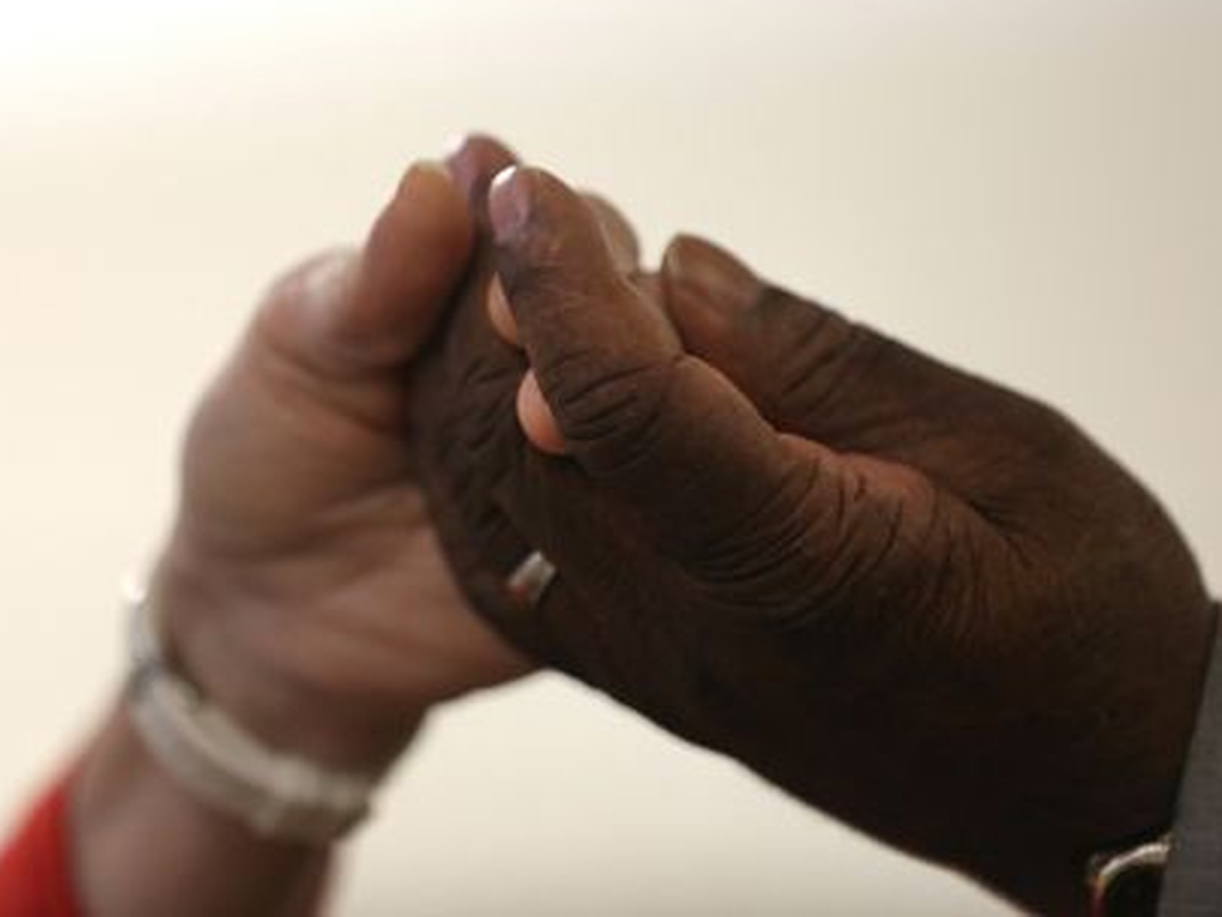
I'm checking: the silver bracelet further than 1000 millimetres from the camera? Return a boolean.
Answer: false
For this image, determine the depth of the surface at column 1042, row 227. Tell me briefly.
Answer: About 479 millimetres from the camera.
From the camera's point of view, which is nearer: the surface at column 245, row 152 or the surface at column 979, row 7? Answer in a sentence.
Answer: The surface at column 979, row 7 is the nearer one.
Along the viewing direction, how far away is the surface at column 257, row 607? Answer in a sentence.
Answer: The depth is 519 millimetres.
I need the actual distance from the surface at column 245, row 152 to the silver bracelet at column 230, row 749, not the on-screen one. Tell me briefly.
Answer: Straight line: 170 millimetres.
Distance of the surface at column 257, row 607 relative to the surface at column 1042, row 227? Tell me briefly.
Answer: Roughly 156 millimetres.
